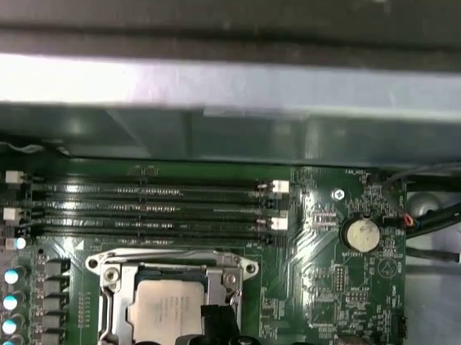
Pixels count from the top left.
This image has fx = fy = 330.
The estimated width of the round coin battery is 23 mm.
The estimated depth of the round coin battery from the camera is 192 mm.
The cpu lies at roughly 186 mm from the camera.
